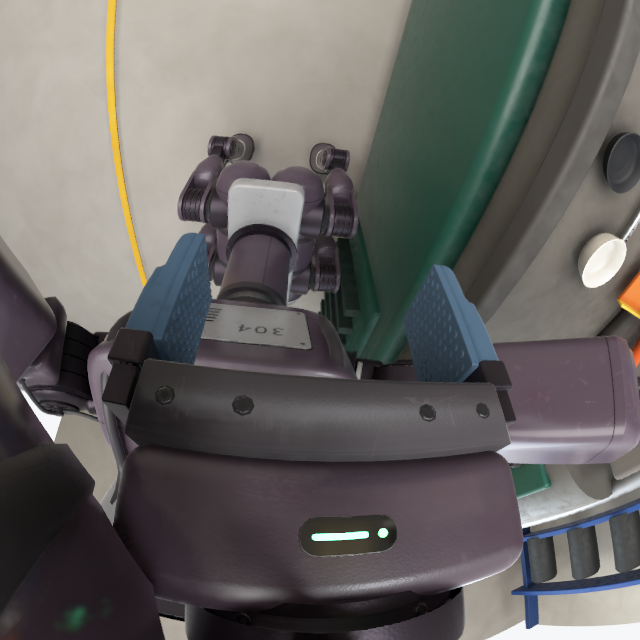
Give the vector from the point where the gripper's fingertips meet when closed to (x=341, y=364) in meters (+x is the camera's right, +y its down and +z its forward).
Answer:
(0.024, 0.064, 0.180)

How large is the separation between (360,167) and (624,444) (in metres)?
1.281

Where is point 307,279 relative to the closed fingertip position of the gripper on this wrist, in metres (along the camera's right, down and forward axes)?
(-0.038, -0.108, 0.797)

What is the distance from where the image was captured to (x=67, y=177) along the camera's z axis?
1036 mm

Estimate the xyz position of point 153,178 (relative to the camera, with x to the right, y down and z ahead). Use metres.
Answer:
(-0.771, -0.655, 1.141)

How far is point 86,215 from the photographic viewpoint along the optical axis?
1226 mm

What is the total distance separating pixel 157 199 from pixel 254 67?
2.500 ft

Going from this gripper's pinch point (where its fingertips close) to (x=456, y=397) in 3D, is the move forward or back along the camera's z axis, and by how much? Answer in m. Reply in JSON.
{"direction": "back", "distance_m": 0.059}

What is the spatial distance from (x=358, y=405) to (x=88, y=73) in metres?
1.572

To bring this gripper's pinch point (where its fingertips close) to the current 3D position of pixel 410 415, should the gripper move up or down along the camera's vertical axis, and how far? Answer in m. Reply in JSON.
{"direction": "down", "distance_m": 0.040}

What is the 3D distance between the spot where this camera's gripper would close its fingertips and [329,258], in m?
0.898

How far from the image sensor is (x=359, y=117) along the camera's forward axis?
100.1cm

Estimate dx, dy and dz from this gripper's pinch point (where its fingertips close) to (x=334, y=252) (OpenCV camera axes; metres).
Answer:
(0.050, -0.209, 0.864)

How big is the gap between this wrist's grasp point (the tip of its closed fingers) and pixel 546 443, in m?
0.235

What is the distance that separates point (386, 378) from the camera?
1.141 ft

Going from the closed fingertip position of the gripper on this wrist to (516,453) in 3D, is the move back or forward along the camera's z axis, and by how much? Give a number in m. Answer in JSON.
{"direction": "forward", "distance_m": 0.100}

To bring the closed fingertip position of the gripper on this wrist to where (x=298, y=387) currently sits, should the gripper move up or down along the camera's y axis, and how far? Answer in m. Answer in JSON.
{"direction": "down", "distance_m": 0.032}

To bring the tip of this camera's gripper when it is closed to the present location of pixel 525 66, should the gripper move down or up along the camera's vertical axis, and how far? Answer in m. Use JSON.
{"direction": "up", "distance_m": 0.370}

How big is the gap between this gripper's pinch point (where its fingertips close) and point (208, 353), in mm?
191

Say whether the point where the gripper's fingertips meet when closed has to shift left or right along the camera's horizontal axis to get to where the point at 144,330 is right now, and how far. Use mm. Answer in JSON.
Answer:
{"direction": "left", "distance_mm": 48}
